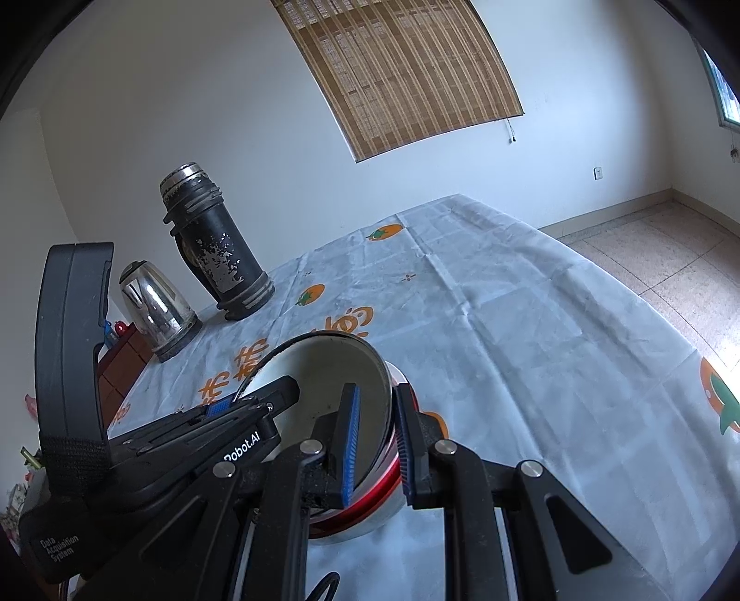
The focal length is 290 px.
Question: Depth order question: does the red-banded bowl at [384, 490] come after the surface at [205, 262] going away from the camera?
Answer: No

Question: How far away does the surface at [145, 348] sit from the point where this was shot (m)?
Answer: 1.860 meters

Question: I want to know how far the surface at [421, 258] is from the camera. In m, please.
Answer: 0.420 meters

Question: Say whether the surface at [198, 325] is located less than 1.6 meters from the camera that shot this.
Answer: Yes

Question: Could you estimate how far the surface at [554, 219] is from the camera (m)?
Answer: 1.705 meters

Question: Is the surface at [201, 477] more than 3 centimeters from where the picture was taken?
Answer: Yes

